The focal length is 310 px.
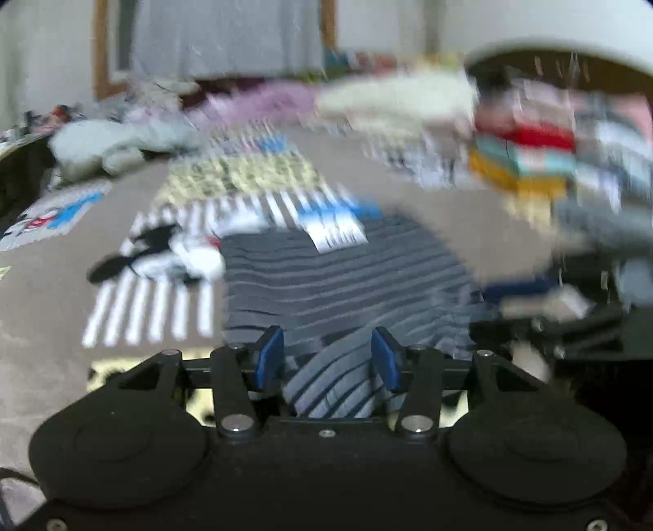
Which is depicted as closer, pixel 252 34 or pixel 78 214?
pixel 78 214

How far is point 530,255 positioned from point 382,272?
23.6 cm

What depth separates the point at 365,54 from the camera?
160.4 cm

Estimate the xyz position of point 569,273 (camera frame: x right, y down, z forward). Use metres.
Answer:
(0.171, 0.007, 0.166)

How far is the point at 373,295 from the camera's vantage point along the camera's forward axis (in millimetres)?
214

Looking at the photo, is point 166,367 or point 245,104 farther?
point 245,104

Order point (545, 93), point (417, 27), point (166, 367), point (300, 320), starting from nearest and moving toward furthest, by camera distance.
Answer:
point (166, 367), point (300, 320), point (545, 93), point (417, 27)

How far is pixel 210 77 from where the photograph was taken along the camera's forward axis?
4.587 ft

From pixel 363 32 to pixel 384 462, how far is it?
213.0 centimetres

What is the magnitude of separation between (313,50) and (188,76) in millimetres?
738

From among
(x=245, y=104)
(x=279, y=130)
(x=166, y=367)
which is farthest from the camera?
(x=245, y=104)

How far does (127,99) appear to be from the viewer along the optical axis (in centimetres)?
120.8

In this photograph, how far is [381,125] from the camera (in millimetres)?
1053

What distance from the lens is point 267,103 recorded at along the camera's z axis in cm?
128.1

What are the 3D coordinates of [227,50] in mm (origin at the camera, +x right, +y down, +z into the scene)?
(-569, -1202, 1339)

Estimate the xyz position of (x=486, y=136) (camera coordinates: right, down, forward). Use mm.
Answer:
(340, -272, 548)

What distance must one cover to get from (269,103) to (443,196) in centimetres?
113.3

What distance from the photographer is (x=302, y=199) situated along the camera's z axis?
44.3 cm

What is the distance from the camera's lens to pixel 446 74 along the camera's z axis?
1023 millimetres

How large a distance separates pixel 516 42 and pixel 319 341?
174.5 cm

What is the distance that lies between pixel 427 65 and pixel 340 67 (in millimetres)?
543

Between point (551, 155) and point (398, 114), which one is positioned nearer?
point (551, 155)

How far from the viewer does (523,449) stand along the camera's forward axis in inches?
1.75
